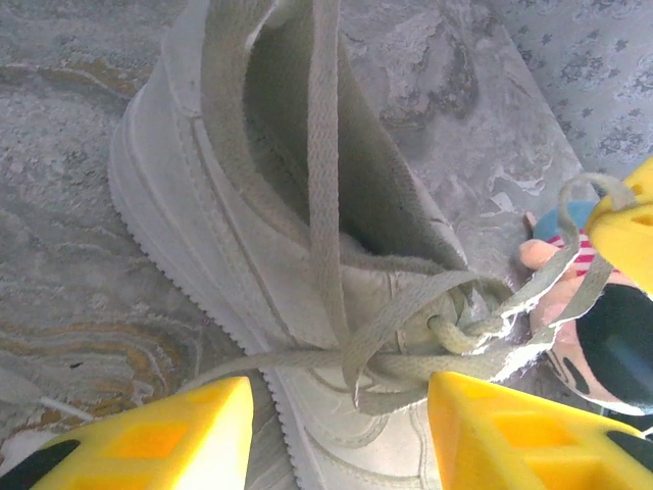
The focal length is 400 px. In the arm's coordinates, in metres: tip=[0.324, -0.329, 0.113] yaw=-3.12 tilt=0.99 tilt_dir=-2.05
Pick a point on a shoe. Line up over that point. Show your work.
Shoe: pixel (241, 148)
Where the gripper would land: (201, 399)
Gap right in the image ~ -0.027 m (measured parallel to the ground, though from here the point appears right of the landing spot)
Gap up in the image ~ 0.061 m
Image right, in the arm's axes = (cos(yaw), sin(yaw)) = (cos(-3.12), sin(-3.12)) = (-1.000, -0.022)
Image up, in the arm's axes = (-sin(yaw), cos(yaw)) = (0.022, -1.000)
Move = gap right * image right + gap up * image up = -0.027 * (-1.000, -0.022) + 0.061 * (0.022, -1.000) = (0.028, -0.060) m
Goal = tip + move = (0.324, -0.329) + (0.028, -0.060) = (0.352, -0.389) m
Distance to move = sqrt(0.028**2 + (-0.060)**2) = 0.066 m
Lined up before the move (within 0.02 m)? 0.066 >= 0.02, so no
